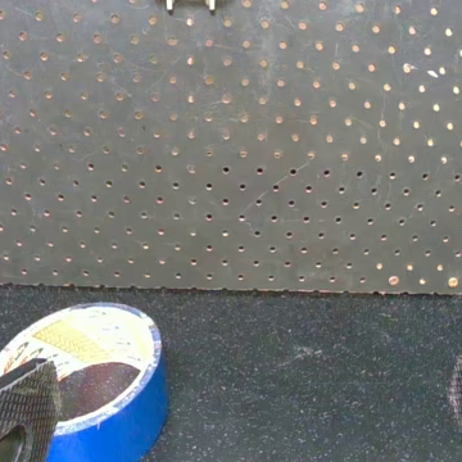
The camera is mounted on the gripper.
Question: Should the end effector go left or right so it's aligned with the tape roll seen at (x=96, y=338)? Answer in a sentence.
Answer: That's left.

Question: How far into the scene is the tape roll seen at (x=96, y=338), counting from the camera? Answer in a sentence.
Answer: I'd say 275 mm.

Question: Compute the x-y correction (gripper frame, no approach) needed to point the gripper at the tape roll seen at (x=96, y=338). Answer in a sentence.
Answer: You'd move 107 mm left and 116 mm down.

